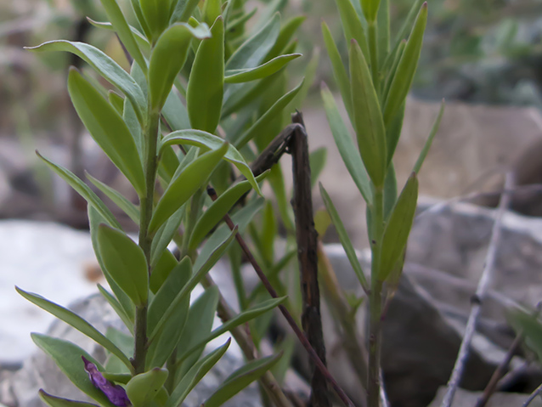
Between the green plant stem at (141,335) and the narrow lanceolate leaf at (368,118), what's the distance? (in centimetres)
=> The distance from the green plant stem at (141,335) to the narrow lanceolate leaf at (368,118) is 6 centimetres.
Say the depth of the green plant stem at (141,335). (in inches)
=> The green plant stem at (141,335) is at a depth of 6 inches.
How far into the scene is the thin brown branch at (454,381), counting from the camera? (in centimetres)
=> Measured from the camera, the thin brown branch at (454,381) is 18 centimetres away.
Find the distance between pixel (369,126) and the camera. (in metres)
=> In camera coordinates, pixel (369,126) has a depth of 0.16 metres.
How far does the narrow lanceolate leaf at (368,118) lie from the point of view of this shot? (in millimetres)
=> Along the camera's viewing axis, the narrow lanceolate leaf at (368,118) is 163 millimetres out.
